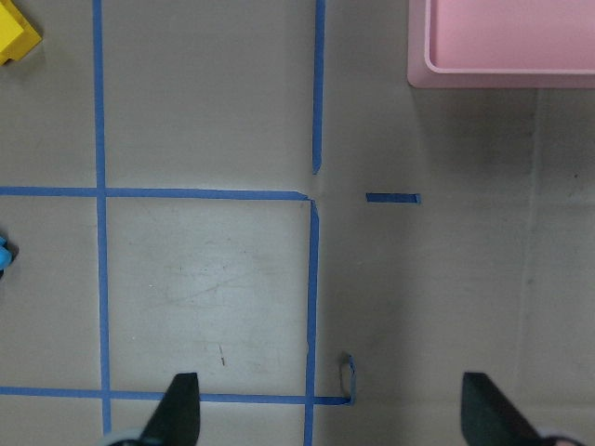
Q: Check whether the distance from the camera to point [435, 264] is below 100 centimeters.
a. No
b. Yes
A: b.
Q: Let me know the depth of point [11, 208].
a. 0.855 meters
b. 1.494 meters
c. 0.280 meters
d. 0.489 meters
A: d.
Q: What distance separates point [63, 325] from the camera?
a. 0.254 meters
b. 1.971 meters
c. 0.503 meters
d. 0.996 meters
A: c.
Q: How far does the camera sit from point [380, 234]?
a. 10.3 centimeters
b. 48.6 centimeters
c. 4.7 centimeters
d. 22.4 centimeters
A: b.
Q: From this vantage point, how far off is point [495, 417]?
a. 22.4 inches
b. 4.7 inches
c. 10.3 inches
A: b.
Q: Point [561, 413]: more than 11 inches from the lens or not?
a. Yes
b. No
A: a.
